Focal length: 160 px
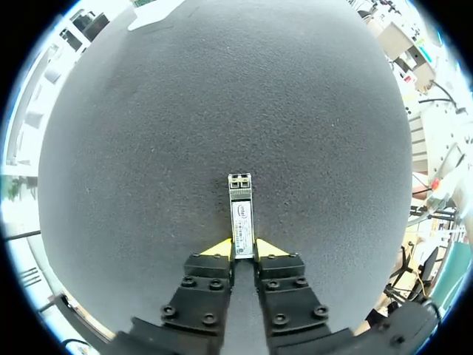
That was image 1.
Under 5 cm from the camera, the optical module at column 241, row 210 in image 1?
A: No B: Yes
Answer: A
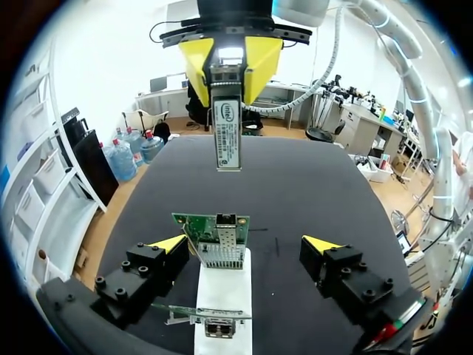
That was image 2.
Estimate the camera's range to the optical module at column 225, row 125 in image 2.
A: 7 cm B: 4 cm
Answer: A
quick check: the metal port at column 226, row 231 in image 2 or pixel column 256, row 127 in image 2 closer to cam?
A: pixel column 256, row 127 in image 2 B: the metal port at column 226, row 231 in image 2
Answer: B
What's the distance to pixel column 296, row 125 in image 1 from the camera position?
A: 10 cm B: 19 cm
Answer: A
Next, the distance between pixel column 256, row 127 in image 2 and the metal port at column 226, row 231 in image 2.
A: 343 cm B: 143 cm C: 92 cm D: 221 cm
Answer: D
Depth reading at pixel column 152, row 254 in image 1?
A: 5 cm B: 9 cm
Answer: B
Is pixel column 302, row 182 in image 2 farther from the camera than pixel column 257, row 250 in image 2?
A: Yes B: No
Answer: A
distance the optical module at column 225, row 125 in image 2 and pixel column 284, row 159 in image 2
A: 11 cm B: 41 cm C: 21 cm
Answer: B
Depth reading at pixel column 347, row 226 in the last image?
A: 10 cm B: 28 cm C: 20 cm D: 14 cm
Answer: B
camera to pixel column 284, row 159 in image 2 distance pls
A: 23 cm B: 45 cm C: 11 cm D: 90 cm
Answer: B
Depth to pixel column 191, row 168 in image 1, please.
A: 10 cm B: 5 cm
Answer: A
